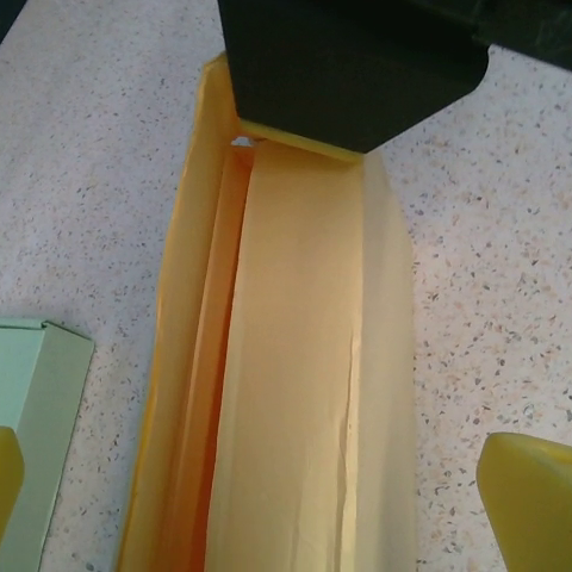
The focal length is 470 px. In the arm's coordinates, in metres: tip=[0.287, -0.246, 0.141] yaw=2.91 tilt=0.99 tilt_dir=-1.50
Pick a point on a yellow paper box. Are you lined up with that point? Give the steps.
Yellow paper box: pixel (274, 465)
Going straight down, the gripper lands at: (286, 465)
Error right in the picture ~ -0.003 m
Error up in the picture ~ 0.000 m
Picture right, in the arm's axes = (cos(yaw), sin(yaw)) = (cos(2.91), sin(2.91)) = (-0.973, 0.230)
Picture up, in the arm's axes = (-sin(yaw), cos(yaw)) = (-0.230, -0.973)
Move = error right * picture right + error up * picture up = -0.003 * (-0.973, 0.230) + 0.000 * (-0.230, -0.973) = (0.003, -0.001) m
Target = tip + move = (0.287, -0.246) + (0.003, -0.001) = (0.290, -0.247) m
Length of the move = sqrt(0.003**2 + (-0.001)**2) = 0.003 m
Lined up (within 0.02 m)? 0.003 < 0.02, so yes
